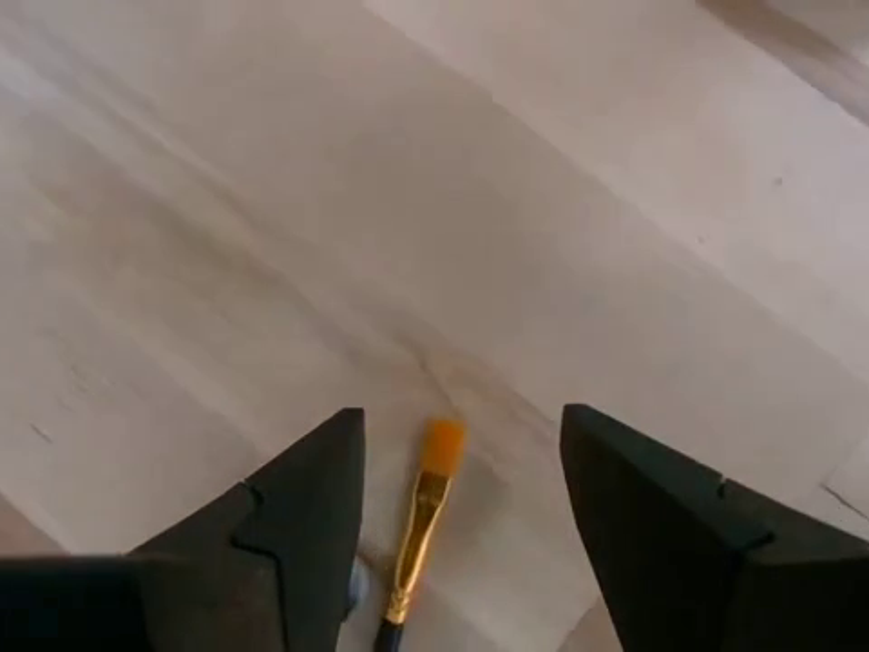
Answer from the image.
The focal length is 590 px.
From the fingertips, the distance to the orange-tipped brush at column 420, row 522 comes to 1.1 in.
